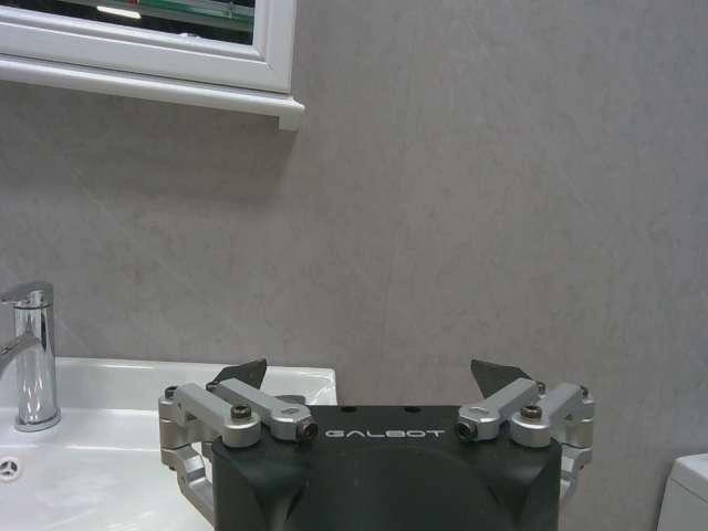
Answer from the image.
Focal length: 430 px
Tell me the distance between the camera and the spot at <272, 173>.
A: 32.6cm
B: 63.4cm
B
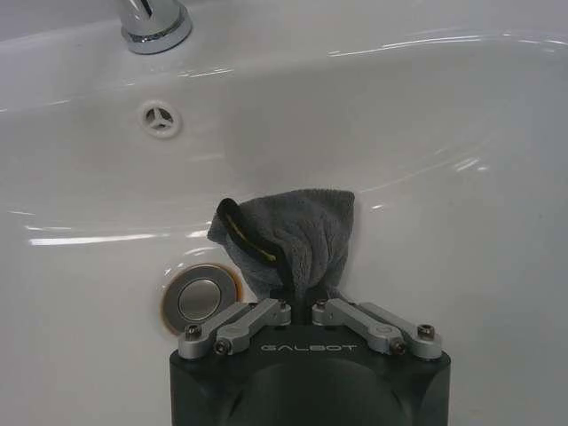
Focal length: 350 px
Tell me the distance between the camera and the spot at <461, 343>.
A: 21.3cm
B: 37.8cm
A
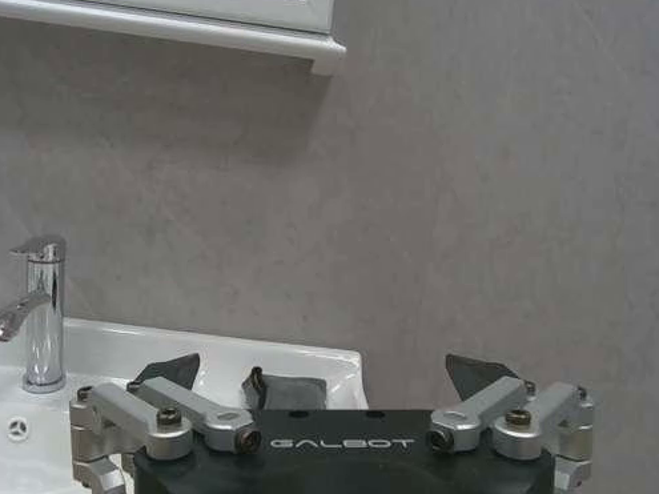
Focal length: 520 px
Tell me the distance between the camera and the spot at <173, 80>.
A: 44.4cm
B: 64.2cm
B
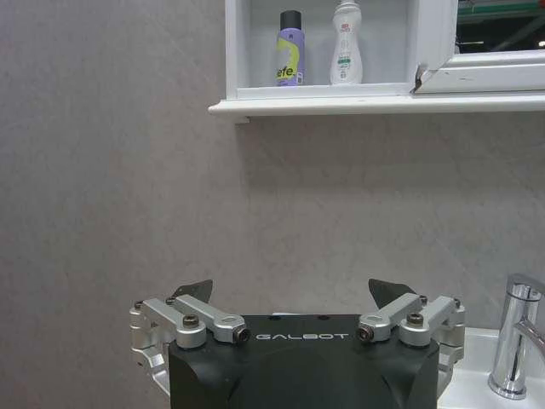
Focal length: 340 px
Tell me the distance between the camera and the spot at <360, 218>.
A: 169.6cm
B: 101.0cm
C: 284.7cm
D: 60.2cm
D
